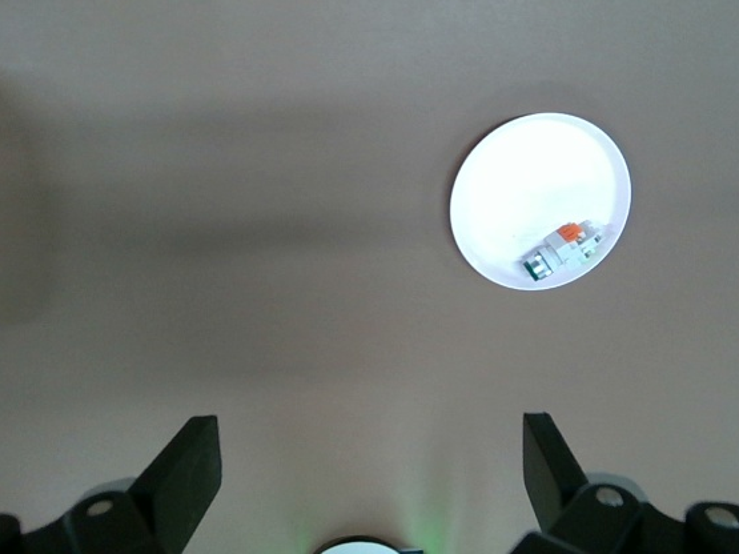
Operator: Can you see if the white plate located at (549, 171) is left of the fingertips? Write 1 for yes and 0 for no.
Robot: 0
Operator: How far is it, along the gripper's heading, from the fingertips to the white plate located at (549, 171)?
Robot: 14.4 in or so.
